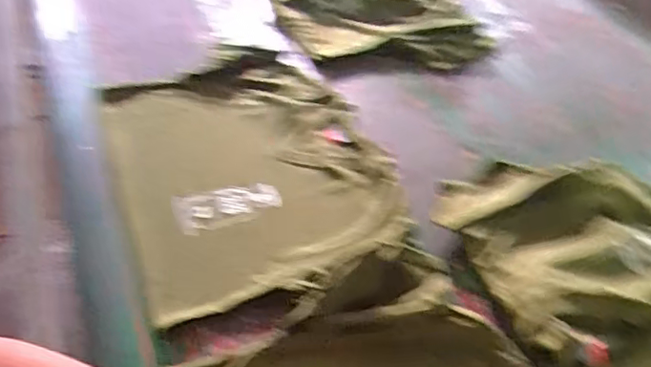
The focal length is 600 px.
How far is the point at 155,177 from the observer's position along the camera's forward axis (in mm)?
829

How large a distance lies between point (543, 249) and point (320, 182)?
308mm

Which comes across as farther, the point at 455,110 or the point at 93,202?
the point at 455,110

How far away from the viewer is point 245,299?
27.14 inches

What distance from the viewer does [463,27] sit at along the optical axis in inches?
44.31

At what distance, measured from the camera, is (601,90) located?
39.17 inches

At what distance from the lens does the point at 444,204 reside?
79.5cm

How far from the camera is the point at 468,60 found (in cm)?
108.4

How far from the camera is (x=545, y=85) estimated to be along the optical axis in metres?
1.01

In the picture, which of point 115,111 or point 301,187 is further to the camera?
point 115,111

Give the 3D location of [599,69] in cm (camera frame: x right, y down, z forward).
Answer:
(47.0, -19.5, 101.2)

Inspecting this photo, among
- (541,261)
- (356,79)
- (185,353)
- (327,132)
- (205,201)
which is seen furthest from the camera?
(356,79)

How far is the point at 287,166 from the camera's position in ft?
2.83

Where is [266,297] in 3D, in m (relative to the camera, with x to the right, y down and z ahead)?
(-0.068, 0.132, 0.691)

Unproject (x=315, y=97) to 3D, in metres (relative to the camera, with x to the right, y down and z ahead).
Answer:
(-0.017, -0.143, 0.986)

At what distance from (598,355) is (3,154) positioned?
89.0 centimetres

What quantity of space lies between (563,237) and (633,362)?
0.17m

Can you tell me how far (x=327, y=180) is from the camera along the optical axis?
0.84 metres

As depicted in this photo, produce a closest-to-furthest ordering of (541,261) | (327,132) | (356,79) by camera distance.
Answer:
1. (541,261)
2. (327,132)
3. (356,79)

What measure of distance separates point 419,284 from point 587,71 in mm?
571

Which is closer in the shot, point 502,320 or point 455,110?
point 502,320

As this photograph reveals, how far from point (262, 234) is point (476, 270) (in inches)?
10.74

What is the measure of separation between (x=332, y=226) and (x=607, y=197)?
377mm
